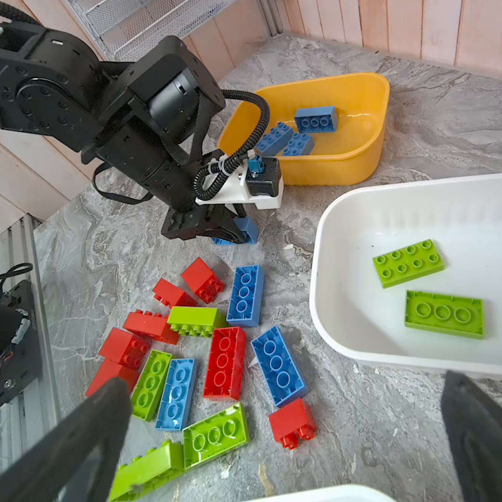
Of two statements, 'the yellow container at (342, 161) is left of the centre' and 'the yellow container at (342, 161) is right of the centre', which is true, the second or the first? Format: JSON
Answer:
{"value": "the second"}
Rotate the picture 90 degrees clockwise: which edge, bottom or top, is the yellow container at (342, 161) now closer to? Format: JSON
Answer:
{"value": "bottom"}
